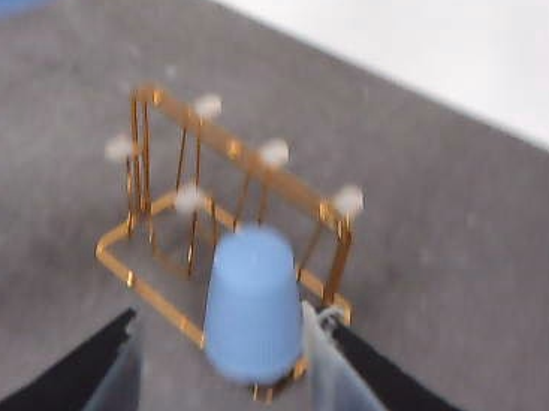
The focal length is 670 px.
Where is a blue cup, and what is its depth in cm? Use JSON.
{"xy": [252, 313], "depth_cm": 46.2}
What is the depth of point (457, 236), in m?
0.706
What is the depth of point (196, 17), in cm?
95.7
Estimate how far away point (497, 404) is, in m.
0.573
